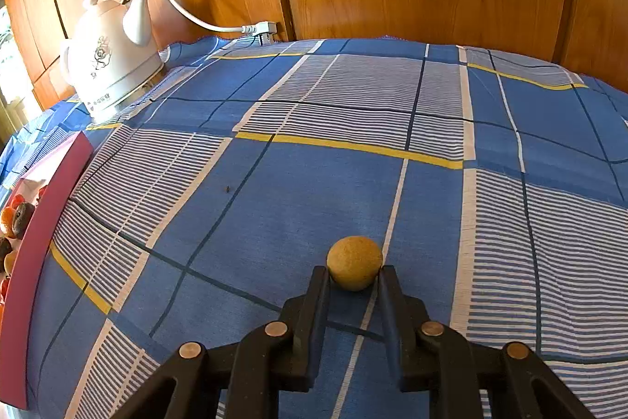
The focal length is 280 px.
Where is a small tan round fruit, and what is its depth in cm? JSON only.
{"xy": [355, 257], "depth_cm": 11.5}
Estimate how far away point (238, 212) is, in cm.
15.4
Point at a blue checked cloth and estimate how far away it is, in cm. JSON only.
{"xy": [547, 211], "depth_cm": 13.8}
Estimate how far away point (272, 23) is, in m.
0.34
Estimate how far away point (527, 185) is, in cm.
15.0
